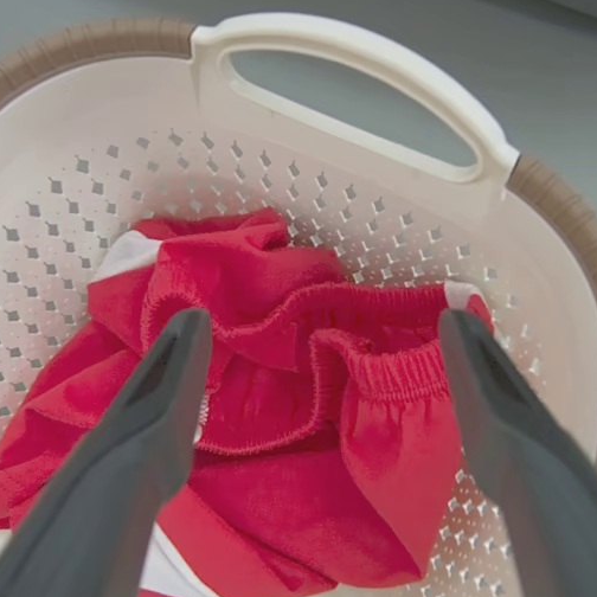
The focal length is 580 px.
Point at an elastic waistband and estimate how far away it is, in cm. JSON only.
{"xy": [339, 371], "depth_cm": 24.4}
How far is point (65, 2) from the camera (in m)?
0.444
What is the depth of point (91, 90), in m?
0.218
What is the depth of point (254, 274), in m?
0.249
